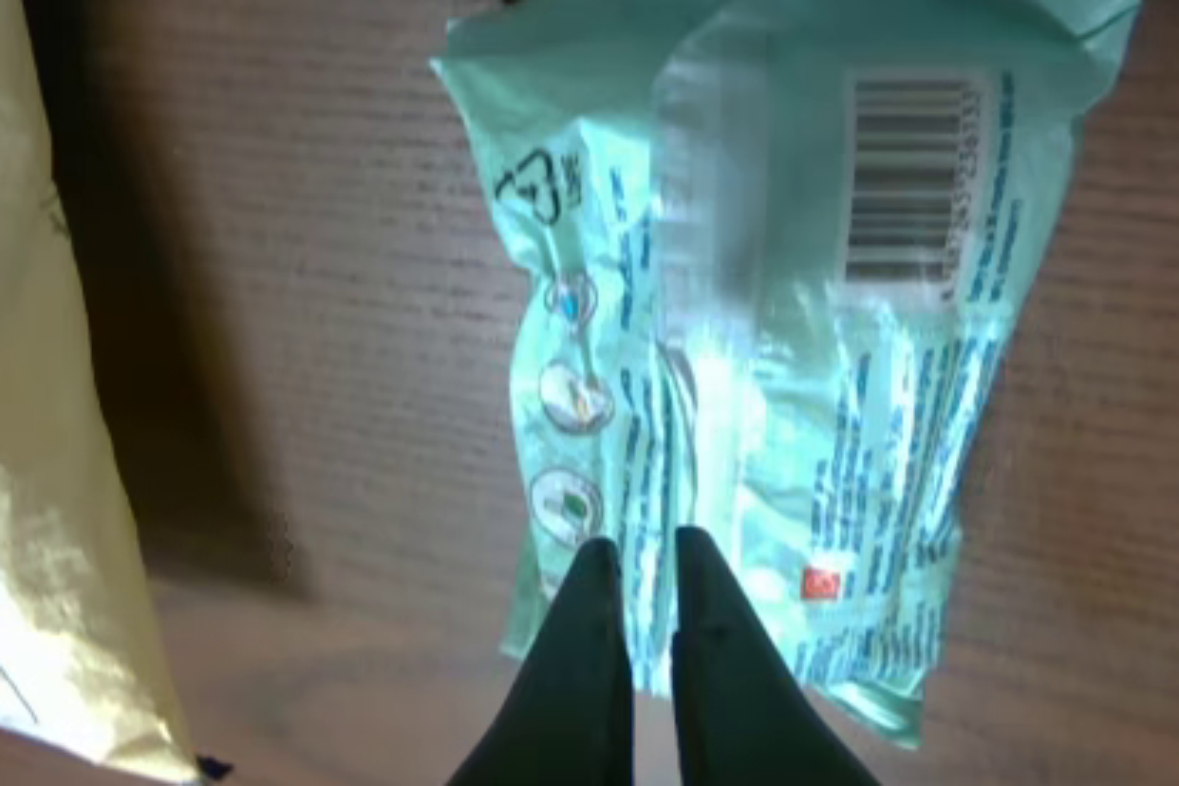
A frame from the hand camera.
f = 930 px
Considering the gripper fingers open to 3.1 cm, is the barcode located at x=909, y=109 narrow enough to fit between them? yes
If we moved the barcode instead of the camera, which way sideways would it need to go to be horizontally centred in the photo? left
Hey, the place where the green packet located at x=773, y=135 is: how would the barcode located at x=909, y=109 have to move to get there, in the camera's left/right, up/down and forward/back? Use cm. Positive means right and up and forward. (-1.5, -0.3, +0.2)
